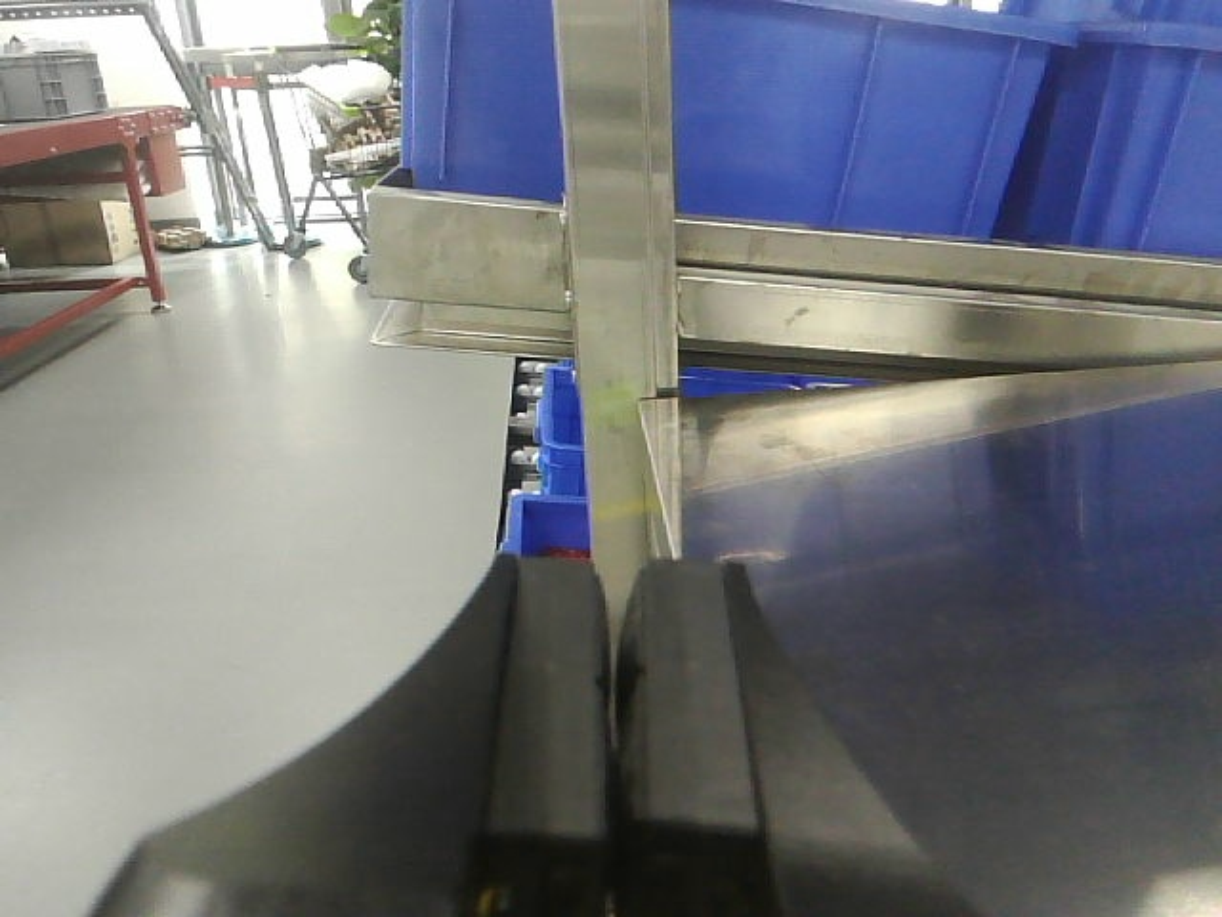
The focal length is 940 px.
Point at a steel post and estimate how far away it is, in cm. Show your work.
Pixel: (621, 251)
Opposite edges: (575, 325), (674, 321)
Apparent size = √((674 − 575)² + (325 − 321)²) = 99 px
Actual size ≈ 6.0 cm
Depth = focal length × actual size / apparent size = 940 × 6.0 / 99 = 57.0 cm
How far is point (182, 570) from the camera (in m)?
1.731
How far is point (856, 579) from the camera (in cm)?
37.3
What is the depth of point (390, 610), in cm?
158.8
